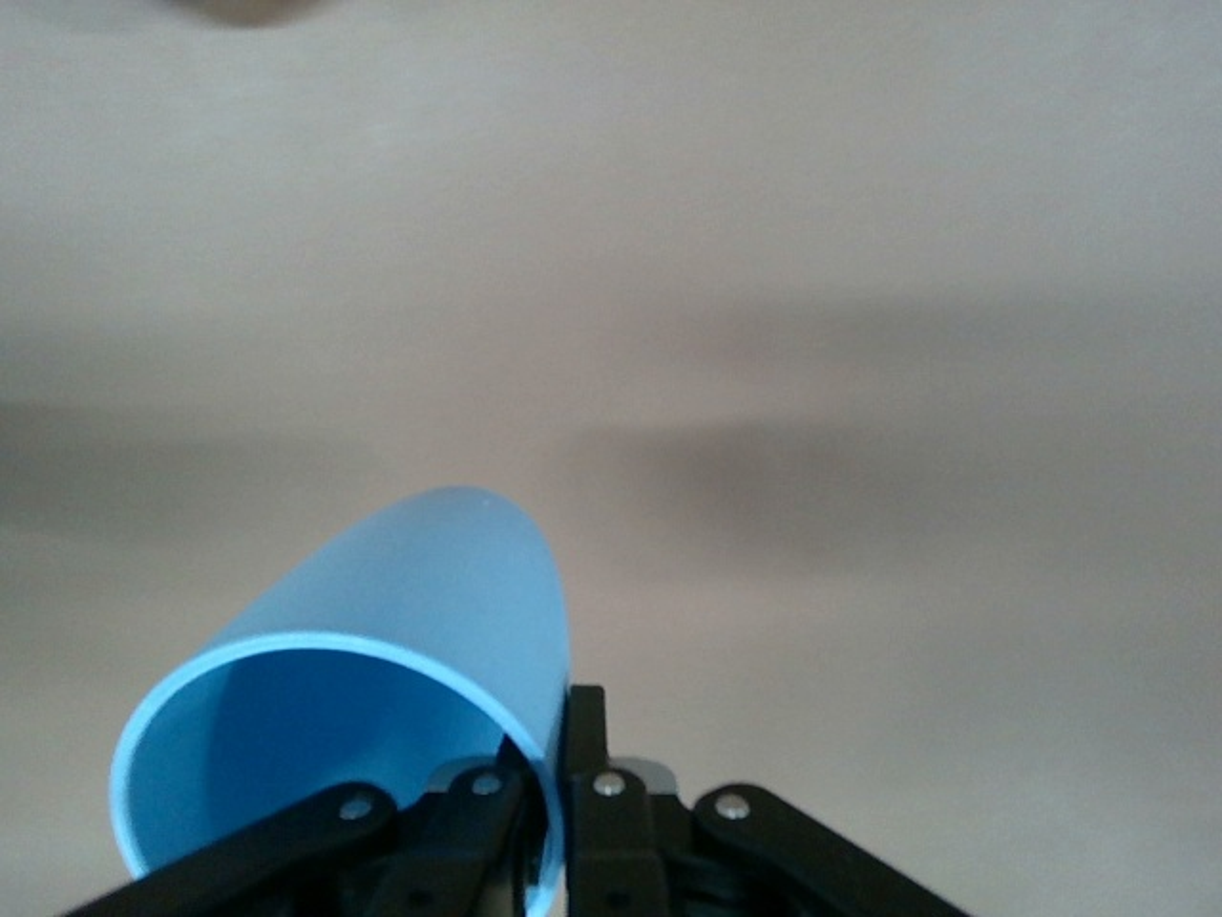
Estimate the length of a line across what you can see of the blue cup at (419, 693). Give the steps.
Real size: about 6.7 cm
Edge pixels: (175, 669), (561, 708)
Size in the image = sqrt((561 - 175)^2 + (708 - 669)^2) = 388 px
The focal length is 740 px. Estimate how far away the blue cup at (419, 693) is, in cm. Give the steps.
Distance from the camera = focal length * real size / size in the image = 740 * 6.7 / 388 = 12.8 cm
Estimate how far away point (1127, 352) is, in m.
0.374
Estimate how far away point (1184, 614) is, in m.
0.429
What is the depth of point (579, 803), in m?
0.113
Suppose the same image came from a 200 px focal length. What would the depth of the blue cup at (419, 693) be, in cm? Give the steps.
Distance from the camera = focal length * real size / size in the image = 200 * 6.7 / 388 = 3.5 cm
